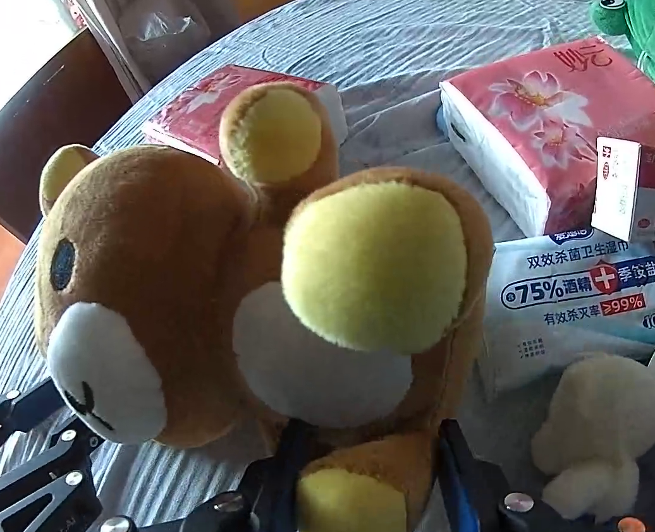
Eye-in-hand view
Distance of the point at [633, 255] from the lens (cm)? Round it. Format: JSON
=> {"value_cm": 13}
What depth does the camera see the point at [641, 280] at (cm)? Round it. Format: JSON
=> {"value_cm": 13}
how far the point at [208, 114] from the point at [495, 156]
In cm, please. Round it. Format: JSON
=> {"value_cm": 17}
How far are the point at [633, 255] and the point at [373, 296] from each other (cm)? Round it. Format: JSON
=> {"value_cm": 14}
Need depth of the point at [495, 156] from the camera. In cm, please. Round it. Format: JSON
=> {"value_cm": 17}
